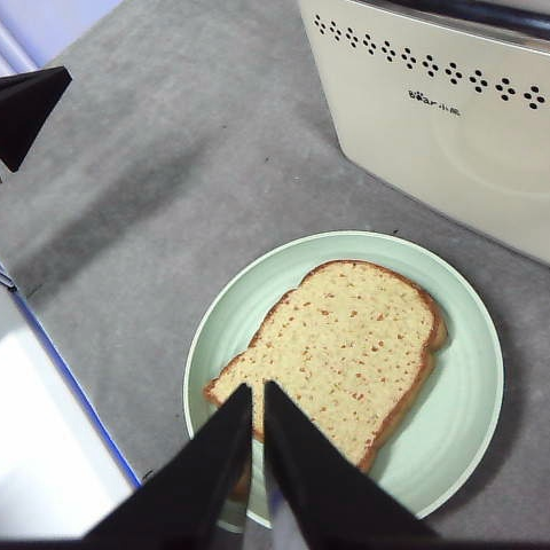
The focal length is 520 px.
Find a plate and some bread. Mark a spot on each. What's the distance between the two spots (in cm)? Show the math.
Plate: at (441, 440), depth: about 30.1 cm
Bread: at (346, 343), depth: about 32.7 cm
Offset across the image: about 7.3 cm
Depth offset = 32.7 - 30.1 = 2.6 cm
Total distance = sqrt(offset across the image^2 + depth offset^2) = sqrt(7.3^2 + 2.6^2) = 7.7 cm
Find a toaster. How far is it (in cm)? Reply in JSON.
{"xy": [473, 105], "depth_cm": 25.5}
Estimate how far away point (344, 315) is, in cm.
33.7
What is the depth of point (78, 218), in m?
0.520
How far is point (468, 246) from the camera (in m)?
0.361
